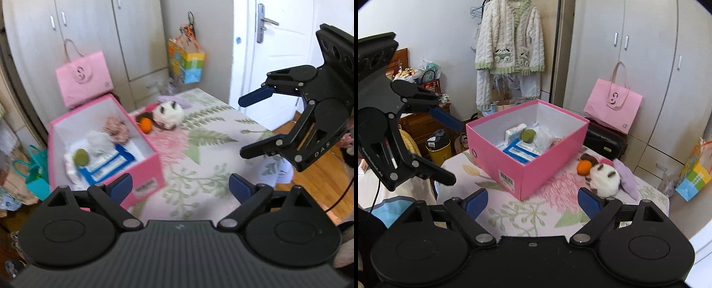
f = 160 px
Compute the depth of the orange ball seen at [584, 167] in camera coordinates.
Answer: about 42 cm
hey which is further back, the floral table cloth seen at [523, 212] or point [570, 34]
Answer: point [570, 34]
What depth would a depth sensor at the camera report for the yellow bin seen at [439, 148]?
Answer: about 116 cm
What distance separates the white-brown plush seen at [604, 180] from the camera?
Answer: about 35 cm
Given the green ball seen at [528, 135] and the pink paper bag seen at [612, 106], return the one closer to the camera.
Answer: the green ball
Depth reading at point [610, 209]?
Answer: about 8 cm
